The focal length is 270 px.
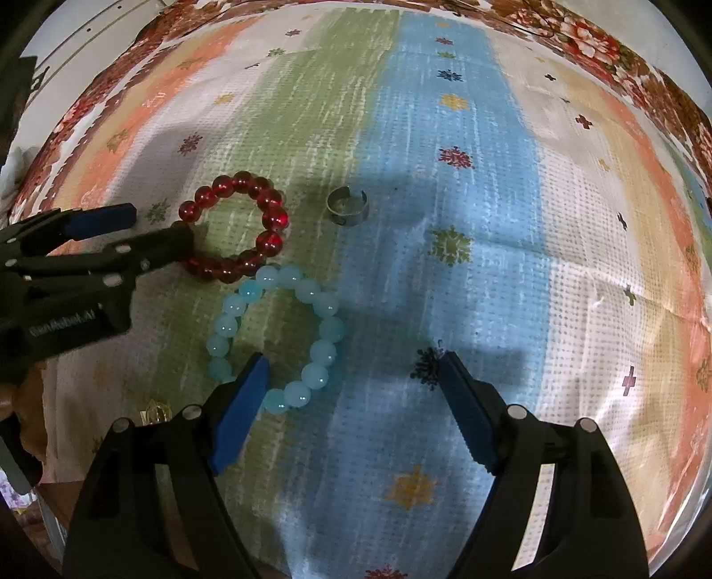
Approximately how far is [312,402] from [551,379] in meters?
0.117

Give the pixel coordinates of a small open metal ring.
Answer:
(346, 206)

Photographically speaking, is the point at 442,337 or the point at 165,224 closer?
the point at 442,337

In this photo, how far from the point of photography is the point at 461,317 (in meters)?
0.118

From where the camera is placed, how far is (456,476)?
0.313 feet

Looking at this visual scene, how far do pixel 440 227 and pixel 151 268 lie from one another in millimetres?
141

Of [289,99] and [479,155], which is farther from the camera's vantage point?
[289,99]

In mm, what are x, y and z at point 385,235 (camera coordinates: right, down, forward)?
(14, -26, 131)

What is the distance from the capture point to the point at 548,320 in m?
0.115

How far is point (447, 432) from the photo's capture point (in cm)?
10.3

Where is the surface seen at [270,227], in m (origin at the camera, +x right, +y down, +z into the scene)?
(-0.044, -0.031, 0.133)

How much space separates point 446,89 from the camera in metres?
0.169

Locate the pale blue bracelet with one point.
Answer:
(276, 339)

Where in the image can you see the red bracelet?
[240,227]

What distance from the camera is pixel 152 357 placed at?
117 mm

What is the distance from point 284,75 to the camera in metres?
0.184

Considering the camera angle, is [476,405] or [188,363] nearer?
[476,405]

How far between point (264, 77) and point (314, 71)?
0.158 feet

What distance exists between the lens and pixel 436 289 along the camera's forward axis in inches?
4.82
